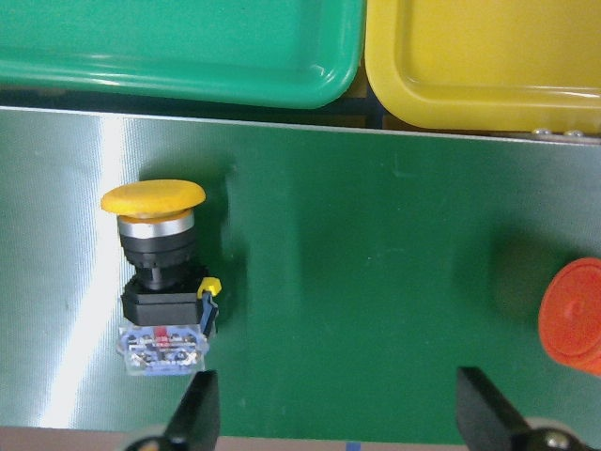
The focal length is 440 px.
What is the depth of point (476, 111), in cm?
22.0
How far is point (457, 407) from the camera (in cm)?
14.6
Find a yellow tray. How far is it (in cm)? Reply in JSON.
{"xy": [470, 65], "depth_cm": 24.1}
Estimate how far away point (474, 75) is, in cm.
24.2
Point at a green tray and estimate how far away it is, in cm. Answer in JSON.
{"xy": [288, 54], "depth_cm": 23.8}
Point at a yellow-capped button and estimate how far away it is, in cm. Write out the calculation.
Pixel: (151, 197)
Edge pixels: (101, 198), (205, 198)
Size in the image = 205 - 101 = 104 px
Real size ≈ 3.8 cm
Distance = focal length * real size / size in the image = 440 * 3.8 / 104 = 16.1 cm
